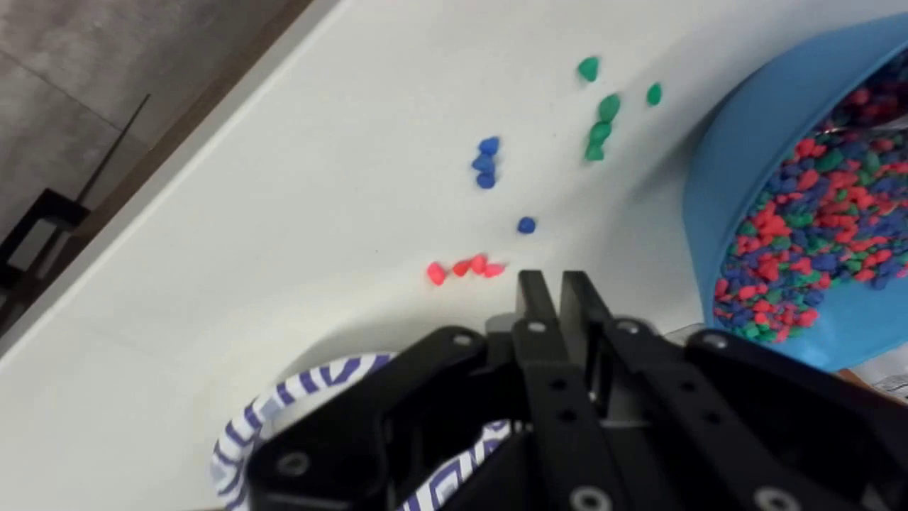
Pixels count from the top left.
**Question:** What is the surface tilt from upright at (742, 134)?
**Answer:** Around 23 deg

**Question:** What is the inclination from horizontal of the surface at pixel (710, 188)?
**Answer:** Around 68 deg

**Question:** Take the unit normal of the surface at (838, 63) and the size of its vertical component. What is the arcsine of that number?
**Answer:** Around 20 deg

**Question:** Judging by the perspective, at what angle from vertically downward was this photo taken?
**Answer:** Around 39 deg

